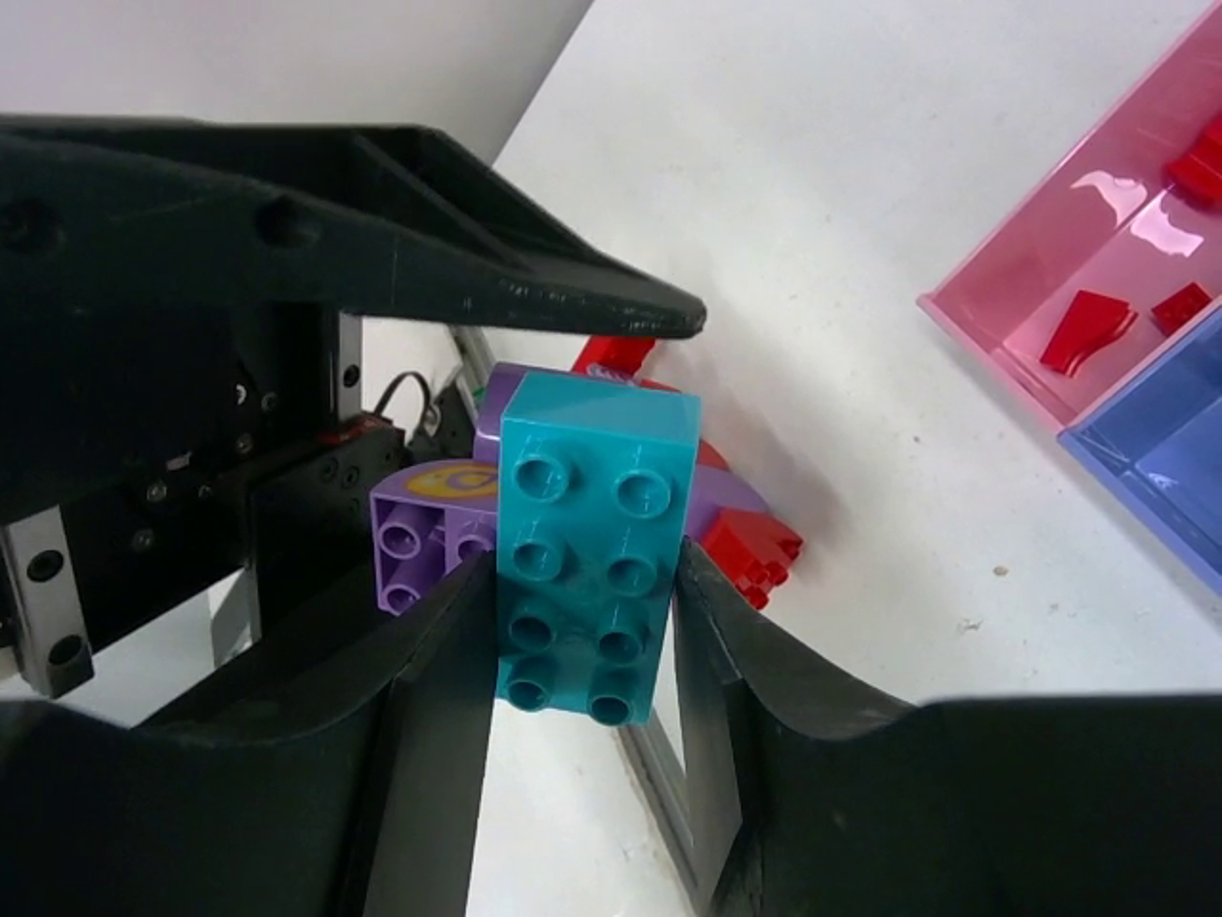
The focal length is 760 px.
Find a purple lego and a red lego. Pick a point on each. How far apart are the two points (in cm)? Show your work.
Purple lego: at (434, 511), depth ≈ 16.1 cm
Red lego: at (1096, 319), depth ≈ 29.0 cm
Gap in the image plane ≈ 23.5 cm
Depth gap = 29.0 - 16.1 = 12.9 cm
Total distance = √(gap in the image plane² + depth gap²) = √(23.5² + 12.9²) = 26.8 cm
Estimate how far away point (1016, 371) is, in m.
0.31
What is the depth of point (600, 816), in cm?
46.0
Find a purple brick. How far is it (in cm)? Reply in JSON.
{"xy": [718, 488], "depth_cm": 38.8}
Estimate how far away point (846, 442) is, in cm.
38.0
